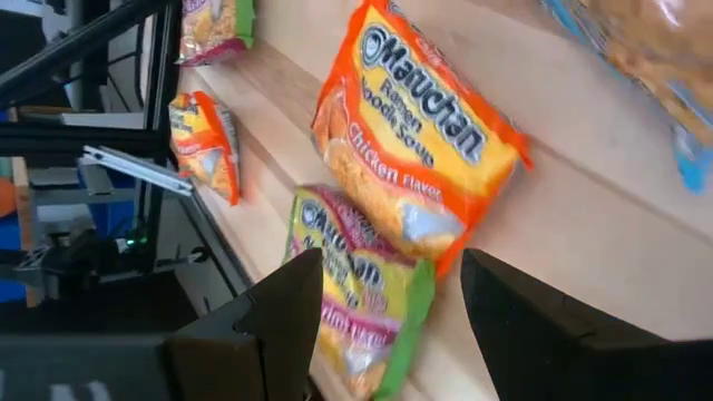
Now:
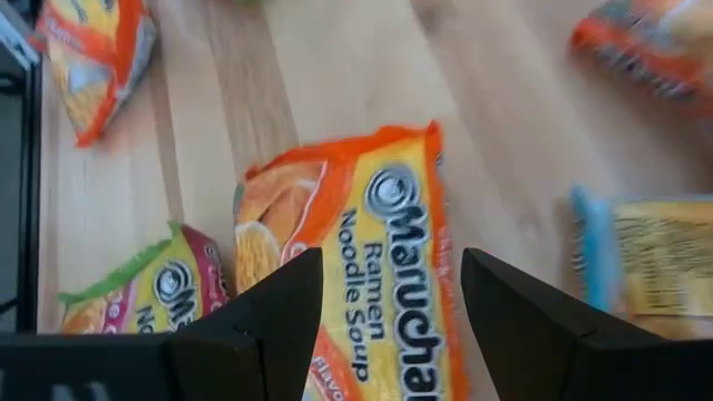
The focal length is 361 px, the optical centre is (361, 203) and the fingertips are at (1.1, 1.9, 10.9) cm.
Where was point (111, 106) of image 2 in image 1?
[233, 169]
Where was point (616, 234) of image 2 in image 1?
out of view
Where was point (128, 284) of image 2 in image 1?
[291, 234]
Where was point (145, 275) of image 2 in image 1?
[296, 222]
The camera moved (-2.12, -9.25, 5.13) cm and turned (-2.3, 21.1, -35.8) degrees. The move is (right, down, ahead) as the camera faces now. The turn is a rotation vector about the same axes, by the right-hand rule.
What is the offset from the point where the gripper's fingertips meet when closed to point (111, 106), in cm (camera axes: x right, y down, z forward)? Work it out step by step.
Match in image 1: (233, 169)
Lens distortion: small
Corrected for the turn = (233, 169) rotated by (2.3, -21.1, 35.8) degrees = (125, 16)
Parallax in y = 16 - 106 = -90 px
Pixels from centre = 16 - 203 = -187 px
Depth = (focal length × move down - pixels from centre × move ahead) / parallax = (361 × (-9.25) - (-187) × 5.13) / (-90) = (-3339.25 - (-959.31)) / (-90) = -2379.94 / (-90) = 26.4 cm
Right of the camera ≈ -18.6 cm
Down from the camera ≈ -7.2 cm
From the fingertips = (right, down, depth) - fingertips = (-18.6, -7.2, 26.4) - (1.1, 1.9, 10.9) = (-19.7, -9.1, 15.5) cm
Between the fingers? no
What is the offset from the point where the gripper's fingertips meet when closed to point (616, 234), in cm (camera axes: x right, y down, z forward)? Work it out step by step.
Match in image 1: out of view, so can't triangulate
Estimated depth ≈ 12.0 cm
Right of the camera = (x - centre x) × depth / focal length = (616 - 361) × 12.0 / 361 = 8.5 cm
Down from the camera = (y - centre y) × depth / focal length = (234 - 203) × 12.0 / 361 = 1.0 cm
From the fingertips = (right, down, depth) - fingertips = (8.5, 1.0, 12.0) - (1.1, 1.9, 10.9) = (7.4, -0.9, 1.1) cm
Between the fingers? no
